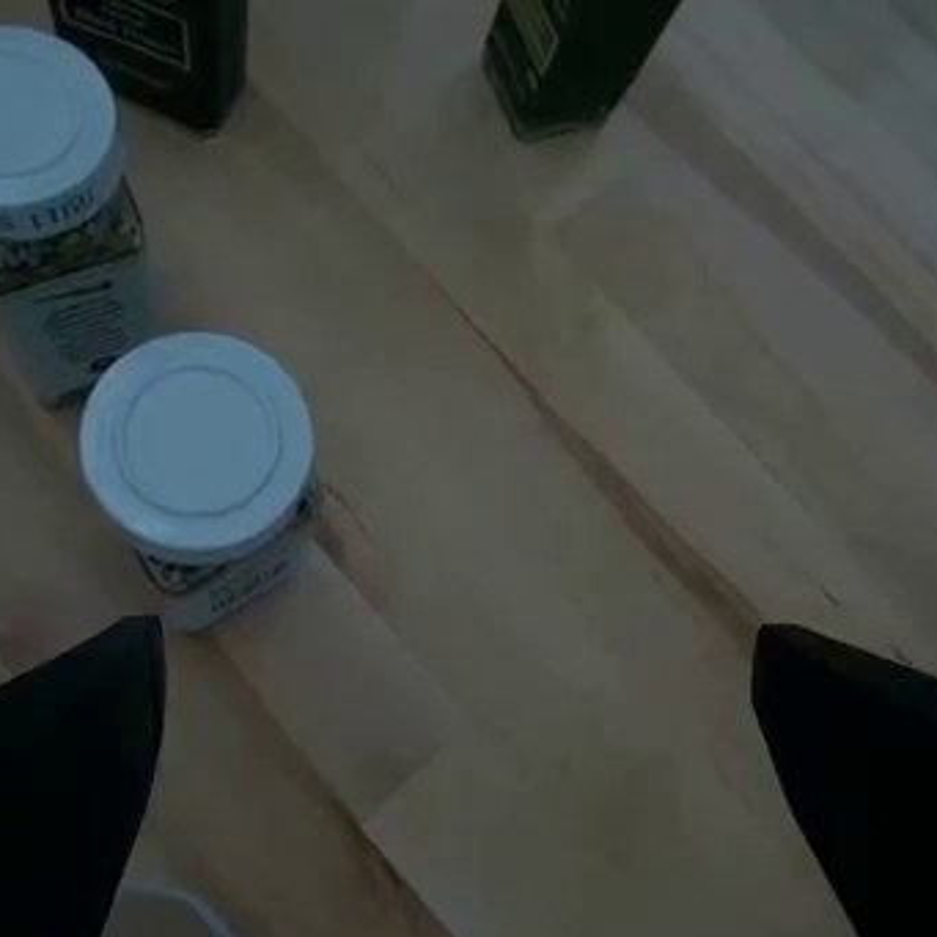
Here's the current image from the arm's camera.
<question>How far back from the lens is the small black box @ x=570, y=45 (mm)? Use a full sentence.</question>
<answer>The z-distance from the camera to the small black box @ x=570, y=45 is 286mm.</answer>
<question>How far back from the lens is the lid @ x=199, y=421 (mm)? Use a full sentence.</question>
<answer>The z-distance from the camera to the lid @ x=199, y=421 is 174mm.</answer>
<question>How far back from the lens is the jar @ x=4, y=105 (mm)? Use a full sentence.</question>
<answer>The z-distance from the camera to the jar @ x=4, y=105 is 184mm.</answer>
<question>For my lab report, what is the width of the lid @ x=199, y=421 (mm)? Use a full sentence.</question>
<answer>Side to side, the width of the lid @ x=199, y=421 is about 44mm.</answer>
